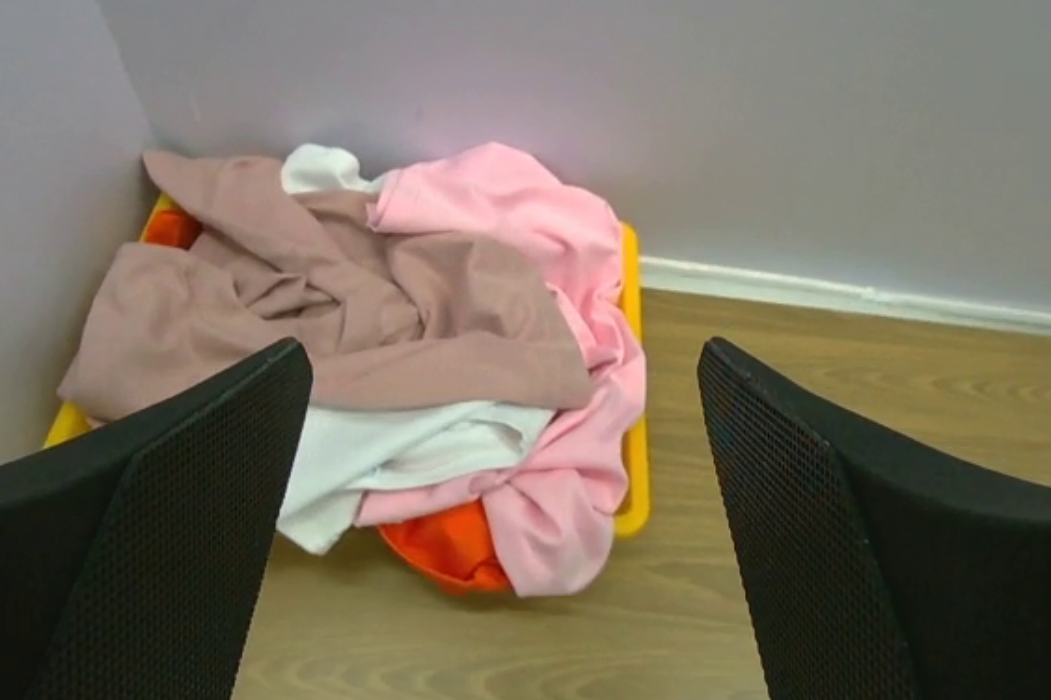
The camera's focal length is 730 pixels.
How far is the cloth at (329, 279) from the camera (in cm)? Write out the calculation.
Real span ≈ 28.4 cm
Endpoints: (104, 286), (540, 274)
Span in pixels = √((540 − 104)² + (286 − 274)²) = 436 px
Depth = focal length × real span / span in pixels = 730 × 28.4 / 436 = 47.6 cm
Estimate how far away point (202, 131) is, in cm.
58.4
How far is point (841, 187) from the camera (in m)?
0.569
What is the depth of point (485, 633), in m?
0.458
